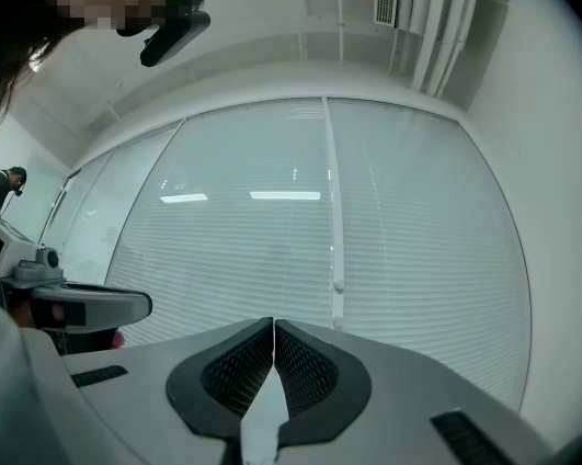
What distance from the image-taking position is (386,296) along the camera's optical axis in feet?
1.520

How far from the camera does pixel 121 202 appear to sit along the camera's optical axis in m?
0.729

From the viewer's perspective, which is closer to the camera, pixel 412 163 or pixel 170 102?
pixel 412 163

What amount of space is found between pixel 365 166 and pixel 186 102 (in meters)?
1.761

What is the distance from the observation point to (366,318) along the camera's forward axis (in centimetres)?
44.1

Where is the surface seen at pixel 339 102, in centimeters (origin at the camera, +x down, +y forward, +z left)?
(-88.7, 96.1, -34.9)

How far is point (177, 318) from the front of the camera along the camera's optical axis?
46.7cm

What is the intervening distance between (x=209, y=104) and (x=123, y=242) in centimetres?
126.0

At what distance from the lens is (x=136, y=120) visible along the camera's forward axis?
1.291m

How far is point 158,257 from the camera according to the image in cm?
56.7

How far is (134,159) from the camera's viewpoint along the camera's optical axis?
3.016ft

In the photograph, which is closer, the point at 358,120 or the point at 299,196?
the point at 299,196

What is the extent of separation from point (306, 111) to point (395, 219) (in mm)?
852

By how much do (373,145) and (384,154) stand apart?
0.075 metres

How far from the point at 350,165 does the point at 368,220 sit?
0.282m

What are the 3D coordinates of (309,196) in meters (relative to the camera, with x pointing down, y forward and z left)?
(-0.140, 0.644, -0.074)

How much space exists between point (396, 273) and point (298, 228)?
14.24 inches

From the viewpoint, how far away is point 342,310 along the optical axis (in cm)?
44.3

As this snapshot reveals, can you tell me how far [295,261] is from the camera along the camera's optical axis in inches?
21.35

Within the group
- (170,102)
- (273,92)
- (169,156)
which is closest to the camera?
(169,156)

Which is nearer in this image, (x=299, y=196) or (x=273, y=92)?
(x=299, y=196)

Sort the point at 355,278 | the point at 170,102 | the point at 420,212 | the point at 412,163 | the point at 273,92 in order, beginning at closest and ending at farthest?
the point at 355,278 → the point at 420,212 → the point at 412,163 → the point at 273,92 → the point at 170,102

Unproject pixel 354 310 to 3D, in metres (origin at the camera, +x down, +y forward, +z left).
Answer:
(0.230, 0.454, -0.192)
